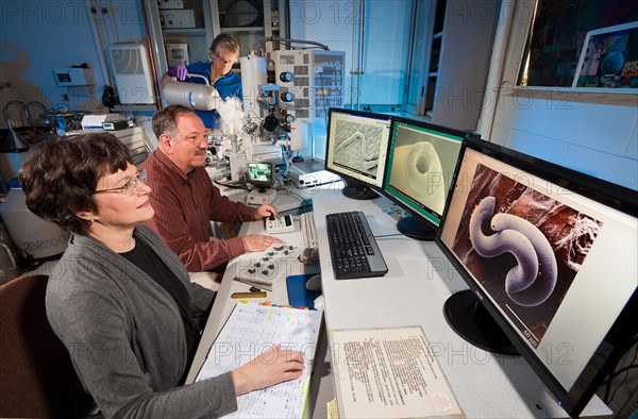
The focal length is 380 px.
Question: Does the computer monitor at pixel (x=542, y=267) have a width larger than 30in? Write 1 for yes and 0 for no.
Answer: 0

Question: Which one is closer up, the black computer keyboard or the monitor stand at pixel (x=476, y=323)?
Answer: the monitor stand

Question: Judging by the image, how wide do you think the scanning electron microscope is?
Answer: ~31.6in

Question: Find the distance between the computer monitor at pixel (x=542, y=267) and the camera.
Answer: ~25.4in

